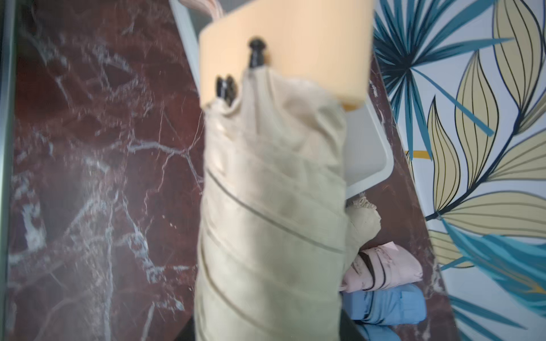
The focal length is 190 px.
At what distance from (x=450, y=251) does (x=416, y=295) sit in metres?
0.187

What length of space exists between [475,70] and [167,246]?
2.071 feet

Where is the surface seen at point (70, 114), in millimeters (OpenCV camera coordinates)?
(-280, -71, 271)

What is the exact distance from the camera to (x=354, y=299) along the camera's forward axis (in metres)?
0.318

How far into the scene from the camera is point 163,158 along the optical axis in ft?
0.979

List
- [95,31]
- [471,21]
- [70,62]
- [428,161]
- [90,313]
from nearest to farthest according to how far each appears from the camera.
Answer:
[90,313] < [70,62] < [95,31] < [471,21] < [428,161]

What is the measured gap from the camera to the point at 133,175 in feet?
0.920

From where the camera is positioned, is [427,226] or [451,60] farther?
[427,226]

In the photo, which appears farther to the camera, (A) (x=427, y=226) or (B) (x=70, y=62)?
(A) (x=427, y=226)

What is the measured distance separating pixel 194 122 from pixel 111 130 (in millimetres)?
117

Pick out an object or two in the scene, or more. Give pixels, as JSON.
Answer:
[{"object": "beige umbrella", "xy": [272, 221]}]

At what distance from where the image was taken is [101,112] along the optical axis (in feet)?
0.930

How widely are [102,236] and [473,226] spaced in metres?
0.672

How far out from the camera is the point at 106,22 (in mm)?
313

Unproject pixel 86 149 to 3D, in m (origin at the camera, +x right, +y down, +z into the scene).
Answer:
(-0.255, -0.024, 0.268)

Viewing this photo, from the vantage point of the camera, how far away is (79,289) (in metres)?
0.236

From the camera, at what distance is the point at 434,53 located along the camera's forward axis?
0.434 m

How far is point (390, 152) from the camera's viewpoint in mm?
255
